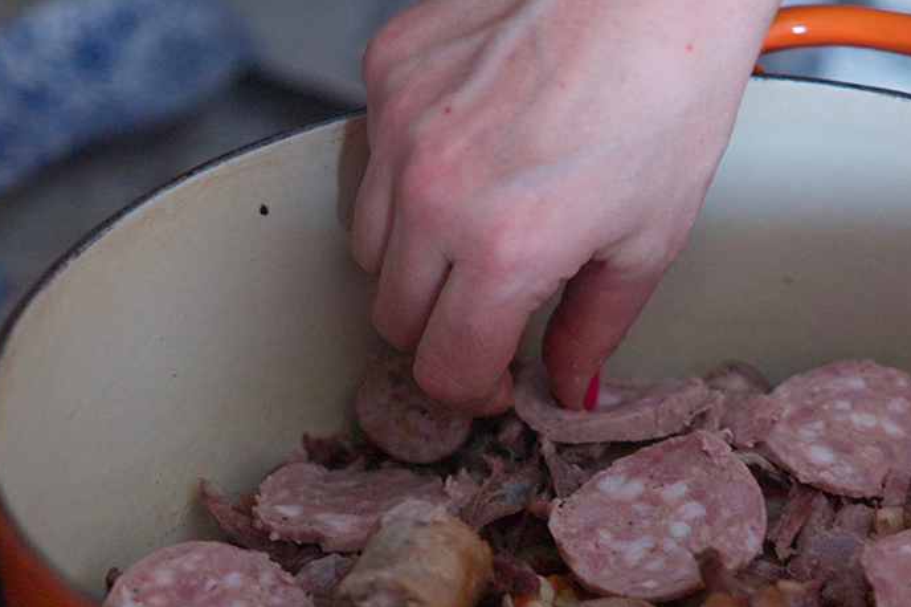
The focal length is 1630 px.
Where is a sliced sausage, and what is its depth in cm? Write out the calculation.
Position in the image: (660, 518)
Endpoints: (562, 553), (758, 484)
Size in the image = √((758 − 562)² + (553 − 484)²) = 208 px
True size ≈ 5.9 cm
Distance from the camera = focal length × true size ÷ size in the image = 1630 × 5.9 ÷ 208 = 46.2 cm
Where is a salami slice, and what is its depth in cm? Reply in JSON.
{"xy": [213, 602], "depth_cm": 42.4}
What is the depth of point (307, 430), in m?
0.52
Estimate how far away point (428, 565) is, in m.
0.40
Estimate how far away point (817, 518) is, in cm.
47.4
